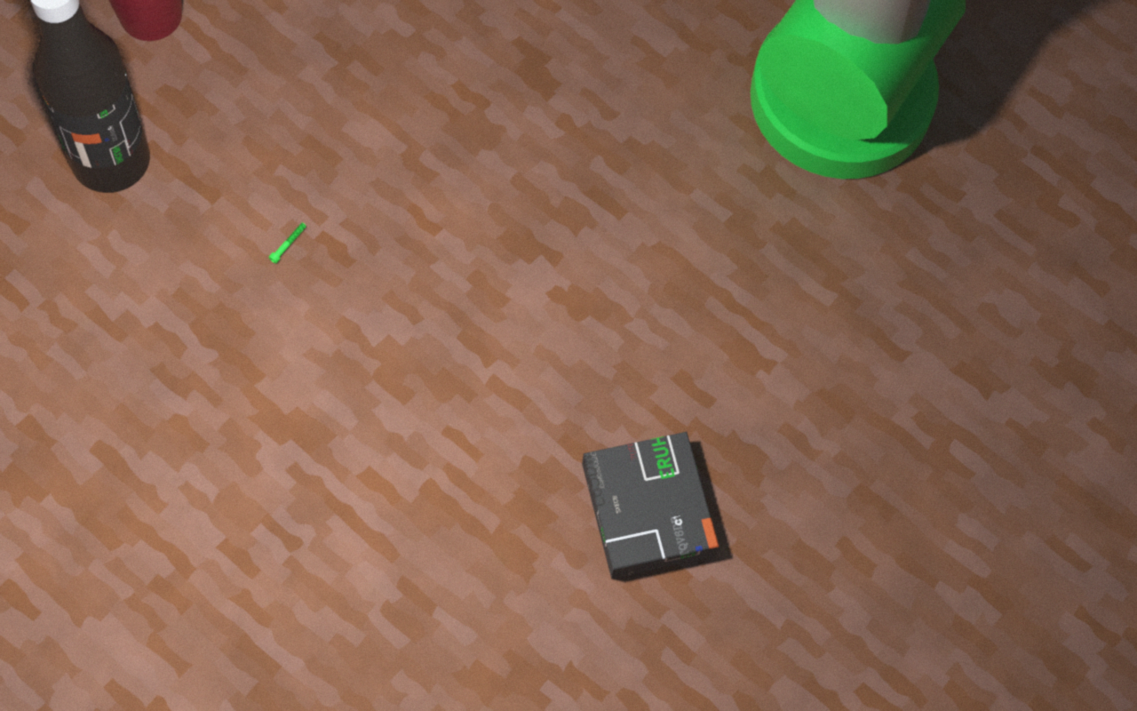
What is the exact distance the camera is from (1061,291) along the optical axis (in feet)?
5.030

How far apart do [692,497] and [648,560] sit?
56 mm

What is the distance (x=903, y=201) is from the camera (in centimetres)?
155.7

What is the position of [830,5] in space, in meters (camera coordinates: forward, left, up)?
(1.423, -0.182, 0.244)

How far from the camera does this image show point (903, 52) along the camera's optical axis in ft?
4.753

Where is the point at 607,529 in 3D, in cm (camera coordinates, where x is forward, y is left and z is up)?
(142.2, -2.7, -12.1)

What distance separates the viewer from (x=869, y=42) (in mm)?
1434

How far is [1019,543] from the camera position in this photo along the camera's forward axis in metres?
1.455

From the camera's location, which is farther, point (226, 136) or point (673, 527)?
point (226, 136)

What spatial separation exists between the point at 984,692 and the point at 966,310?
28.9cm

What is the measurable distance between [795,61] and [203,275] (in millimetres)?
461

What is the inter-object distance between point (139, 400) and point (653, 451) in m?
0.371

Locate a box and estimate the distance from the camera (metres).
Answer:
(649, 505), 1.430 metres

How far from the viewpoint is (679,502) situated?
56.36 inches

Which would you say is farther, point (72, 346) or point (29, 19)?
point (29, 19)

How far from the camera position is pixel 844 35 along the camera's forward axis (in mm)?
1432

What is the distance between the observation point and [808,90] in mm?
1489
